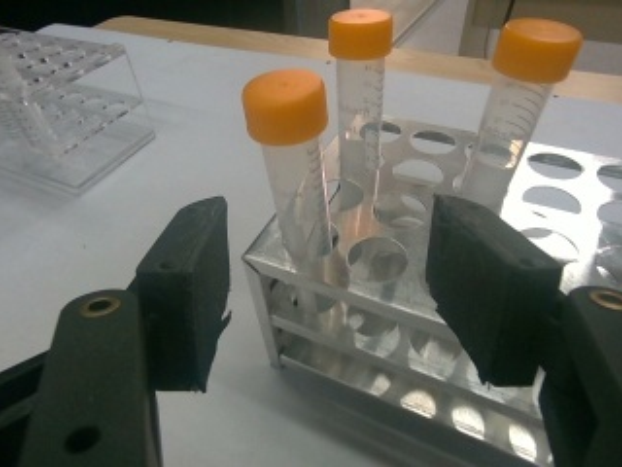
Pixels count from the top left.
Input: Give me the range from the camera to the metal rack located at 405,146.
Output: 17.6 centimetres
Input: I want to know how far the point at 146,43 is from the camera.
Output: 47.6 centimetres
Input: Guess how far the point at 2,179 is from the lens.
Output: 30.2 centimetres
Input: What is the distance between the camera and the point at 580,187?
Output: 15.2 centimetres
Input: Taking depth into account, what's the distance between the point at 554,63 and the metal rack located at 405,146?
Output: 6.8 centimetres
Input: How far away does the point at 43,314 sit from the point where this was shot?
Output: 21.4 centimetres
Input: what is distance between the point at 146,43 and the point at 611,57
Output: 197.8 centimetres
